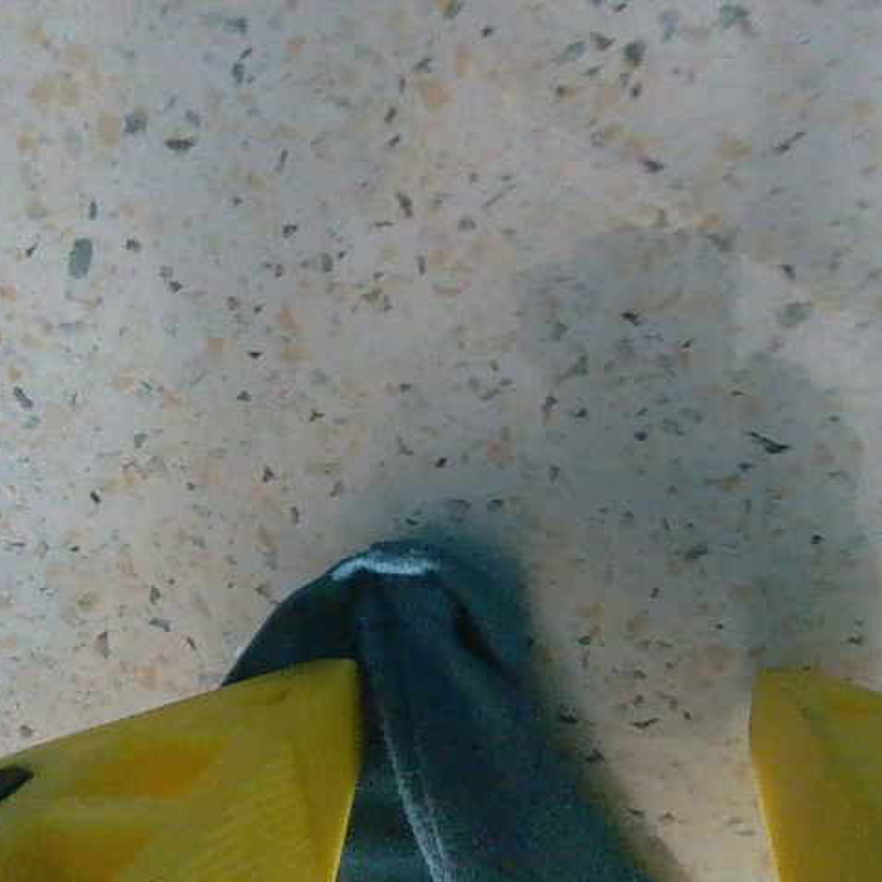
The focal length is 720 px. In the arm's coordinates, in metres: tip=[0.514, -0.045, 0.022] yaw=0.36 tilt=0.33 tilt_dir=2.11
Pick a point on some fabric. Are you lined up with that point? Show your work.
Fabric: at (465, 798)
Going straight down, the gripper lands at: (558, 676)
Error right in the image ≈ -0.011 m
Error up in the image ≈ -0.011 m
Image right, in the arm's axes = (cos(yaw), sin(yaw)) = (cos(0.36), sin(0.36)) = (0.936, 0.352)
Image up, in the arm's axes = (-sin(yaw), cos(yaw)) = (-0.352, 0.936)
Move = error right × image right + error up × image up = -0.011 × (0.936, 0.352) + (-0.011) × (-0.352, 0.936) = (-0.006, -0.014) m
Target = tip + move = (0.514, -0.045) + (-0.006, -0.014) = (0.508, -0.059) m
Distance to move = √((-0.006)² + (-0.014)²) = 0.015 m
Lined up (within 0.02 m)? 0.015 < 0.02, so yes
